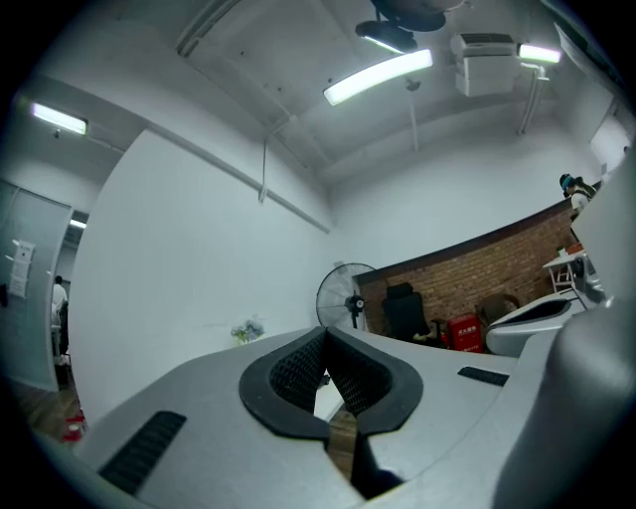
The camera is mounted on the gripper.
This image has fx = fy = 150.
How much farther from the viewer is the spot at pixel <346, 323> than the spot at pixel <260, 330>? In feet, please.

2.2

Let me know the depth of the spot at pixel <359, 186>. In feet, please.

7.6

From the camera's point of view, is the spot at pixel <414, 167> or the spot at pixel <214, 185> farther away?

spot at pixel <414, 167>

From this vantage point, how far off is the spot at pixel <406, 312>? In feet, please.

5.3

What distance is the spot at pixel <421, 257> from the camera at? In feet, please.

5.6

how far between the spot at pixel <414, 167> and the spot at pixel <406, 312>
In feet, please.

6.8

